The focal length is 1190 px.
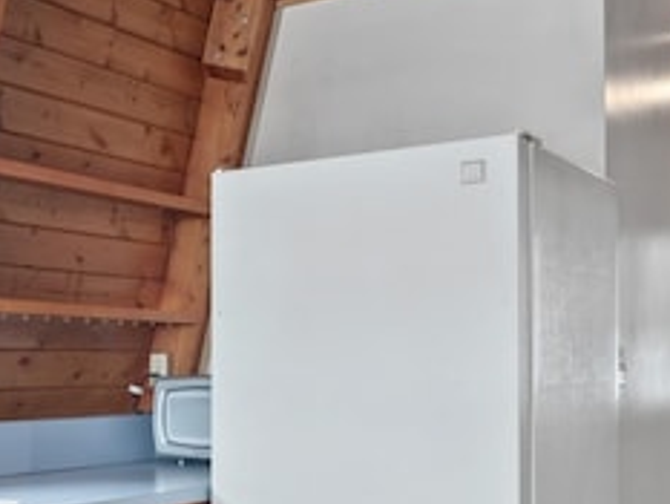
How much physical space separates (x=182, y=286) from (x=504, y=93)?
3.89ft

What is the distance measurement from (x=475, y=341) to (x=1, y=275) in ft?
4.58

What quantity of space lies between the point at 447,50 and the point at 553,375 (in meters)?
1.26

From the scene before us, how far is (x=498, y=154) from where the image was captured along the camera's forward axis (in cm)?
271

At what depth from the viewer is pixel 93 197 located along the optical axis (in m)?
3.55

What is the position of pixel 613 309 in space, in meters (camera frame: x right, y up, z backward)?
(0.73, -0.16, -3.26)

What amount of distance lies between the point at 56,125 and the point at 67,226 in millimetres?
306

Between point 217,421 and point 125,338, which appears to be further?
point 125,338

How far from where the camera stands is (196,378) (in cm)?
352

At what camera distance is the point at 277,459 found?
2930 mm

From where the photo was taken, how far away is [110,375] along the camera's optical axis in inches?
149

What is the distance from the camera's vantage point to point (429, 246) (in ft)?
9.13

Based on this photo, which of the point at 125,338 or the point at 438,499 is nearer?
the point at 438,499

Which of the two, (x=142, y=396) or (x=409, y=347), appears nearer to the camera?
(x=409, y=347)

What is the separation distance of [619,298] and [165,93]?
1.52 metres

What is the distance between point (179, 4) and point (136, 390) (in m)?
1.22

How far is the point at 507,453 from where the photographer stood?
2.64 m

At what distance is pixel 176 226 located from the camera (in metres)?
3.92

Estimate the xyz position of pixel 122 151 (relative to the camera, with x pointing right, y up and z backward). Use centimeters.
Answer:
(-66, 31, -366)

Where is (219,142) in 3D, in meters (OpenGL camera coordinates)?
(-0.38, 0.35, -3.91)

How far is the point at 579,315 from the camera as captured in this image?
117 inches
